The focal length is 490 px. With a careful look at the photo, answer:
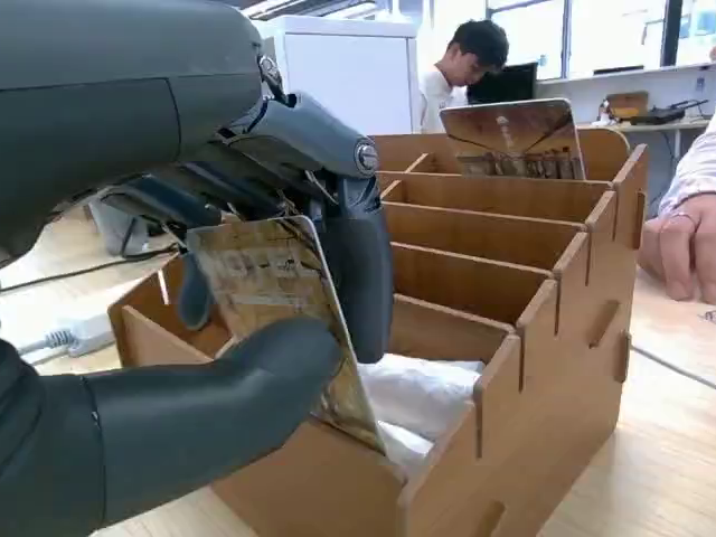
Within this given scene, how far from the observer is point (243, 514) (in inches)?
7.43

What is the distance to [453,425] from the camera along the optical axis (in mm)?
123

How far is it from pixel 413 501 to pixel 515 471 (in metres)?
0.056

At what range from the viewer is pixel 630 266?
0.672 ft

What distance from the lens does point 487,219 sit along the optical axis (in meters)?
0.191

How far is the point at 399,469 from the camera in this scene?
0.121m

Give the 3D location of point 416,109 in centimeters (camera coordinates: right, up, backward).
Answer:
(7.2, 19.9, -61.4)

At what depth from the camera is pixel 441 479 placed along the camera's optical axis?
4.78 inches

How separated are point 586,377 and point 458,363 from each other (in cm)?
6.9

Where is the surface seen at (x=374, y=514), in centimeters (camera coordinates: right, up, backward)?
(0.4, -6.5, -12.9)

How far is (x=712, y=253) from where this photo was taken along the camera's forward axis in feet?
1.194

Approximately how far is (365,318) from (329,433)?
3.3 cm

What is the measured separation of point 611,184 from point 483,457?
0.109 m

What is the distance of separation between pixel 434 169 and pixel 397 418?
14.4 centimetres

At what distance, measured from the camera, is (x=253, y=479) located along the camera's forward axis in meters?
0.173

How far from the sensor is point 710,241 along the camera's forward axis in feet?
1.201

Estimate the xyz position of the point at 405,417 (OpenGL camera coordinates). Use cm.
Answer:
(1.4, -4.5, -14.8)

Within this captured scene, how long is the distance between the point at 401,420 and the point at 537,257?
0.080 meters
